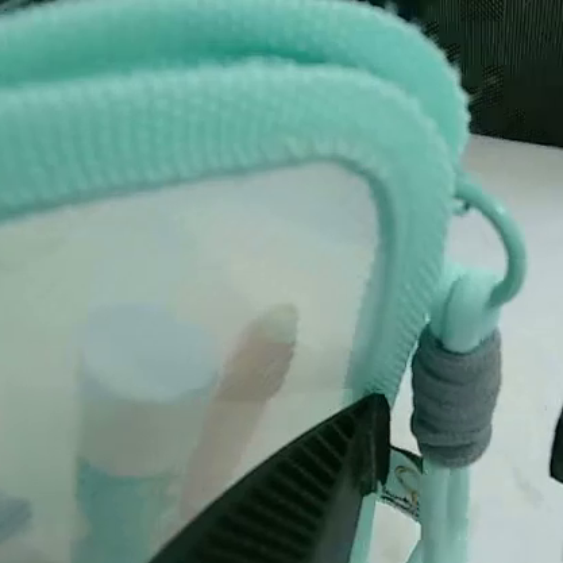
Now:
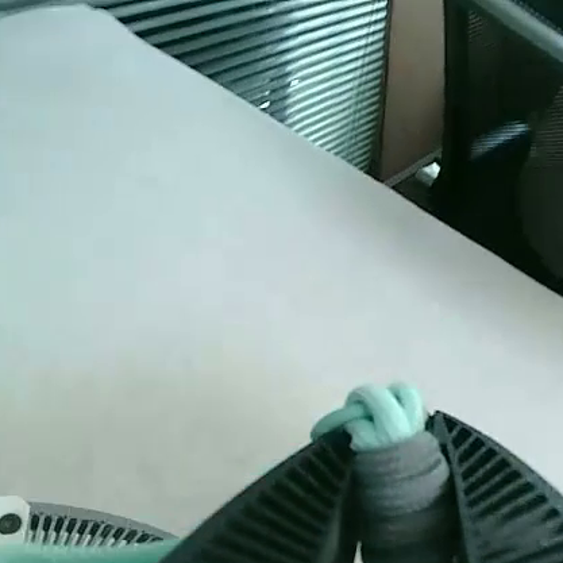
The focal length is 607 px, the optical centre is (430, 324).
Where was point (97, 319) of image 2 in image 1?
out of view
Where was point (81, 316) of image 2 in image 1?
out of view
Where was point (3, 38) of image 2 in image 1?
out of view
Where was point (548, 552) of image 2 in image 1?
on the gripper
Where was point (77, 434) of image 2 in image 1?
out of view
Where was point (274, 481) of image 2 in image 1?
on the gripper
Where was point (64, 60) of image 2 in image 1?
out of view
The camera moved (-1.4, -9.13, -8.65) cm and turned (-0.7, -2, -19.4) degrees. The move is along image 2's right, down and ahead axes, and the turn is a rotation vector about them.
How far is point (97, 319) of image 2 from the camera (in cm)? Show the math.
Same point in image 1: out of view, so can't triangulate
Depth ≈ 42.5 cm
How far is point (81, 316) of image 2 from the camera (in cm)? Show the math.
Same point in image 1: out of view, so can't triangulate
Depth ≈ 42.3 cm
